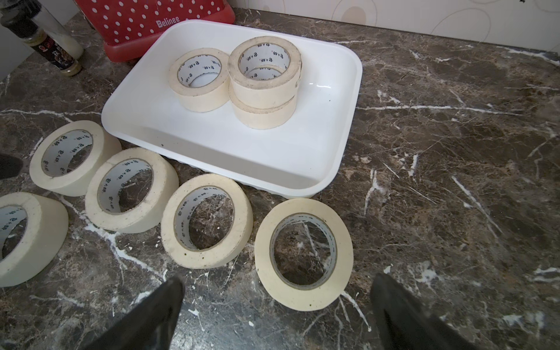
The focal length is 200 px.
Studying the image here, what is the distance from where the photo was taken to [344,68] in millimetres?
319

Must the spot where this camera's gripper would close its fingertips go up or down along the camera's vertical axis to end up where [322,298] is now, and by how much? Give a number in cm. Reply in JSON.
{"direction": "down", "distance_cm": 7.5}

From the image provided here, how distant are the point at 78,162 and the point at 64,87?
0.664ft

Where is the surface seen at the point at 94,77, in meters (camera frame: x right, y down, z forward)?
(-0.404, -0.196, 0.427)

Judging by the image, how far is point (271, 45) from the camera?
1.046 feet

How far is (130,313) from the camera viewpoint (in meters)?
0.068

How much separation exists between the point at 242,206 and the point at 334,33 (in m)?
0.409

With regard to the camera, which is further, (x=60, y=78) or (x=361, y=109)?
(x=60, y=78)

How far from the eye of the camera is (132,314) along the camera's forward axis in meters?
0.069

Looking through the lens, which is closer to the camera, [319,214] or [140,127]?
[319,214]

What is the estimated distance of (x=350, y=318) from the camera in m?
0.233

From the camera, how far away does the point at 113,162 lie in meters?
0.295

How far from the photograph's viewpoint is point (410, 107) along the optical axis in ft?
1.125

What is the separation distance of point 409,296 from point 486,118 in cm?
40.4

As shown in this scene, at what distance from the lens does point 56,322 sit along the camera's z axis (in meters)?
0.252

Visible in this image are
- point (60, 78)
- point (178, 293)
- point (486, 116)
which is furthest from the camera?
point (60, 78)

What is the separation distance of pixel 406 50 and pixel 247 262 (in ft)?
1.567

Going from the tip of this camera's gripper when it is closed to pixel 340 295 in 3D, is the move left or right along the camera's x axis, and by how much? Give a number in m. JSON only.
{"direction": "right", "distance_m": 0.076}

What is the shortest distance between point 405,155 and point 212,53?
0.379 meters

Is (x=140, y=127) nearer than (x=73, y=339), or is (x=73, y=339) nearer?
(x=73, y=339)

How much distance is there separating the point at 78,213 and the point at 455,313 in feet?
1.759

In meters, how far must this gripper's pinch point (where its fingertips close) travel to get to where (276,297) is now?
0.142

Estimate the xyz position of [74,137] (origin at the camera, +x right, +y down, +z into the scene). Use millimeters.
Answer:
(-351, -58, 336)

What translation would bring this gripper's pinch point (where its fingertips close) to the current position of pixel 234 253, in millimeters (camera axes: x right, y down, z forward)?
(-57, 44, 152)

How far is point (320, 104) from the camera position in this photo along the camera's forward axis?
1.165 ft

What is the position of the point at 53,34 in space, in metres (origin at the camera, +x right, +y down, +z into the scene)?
(-0.461, -0.265, 0.400)

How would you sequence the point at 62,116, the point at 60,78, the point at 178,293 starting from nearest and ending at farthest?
the point at 178,293, the point at 62,116, the point at 60,78
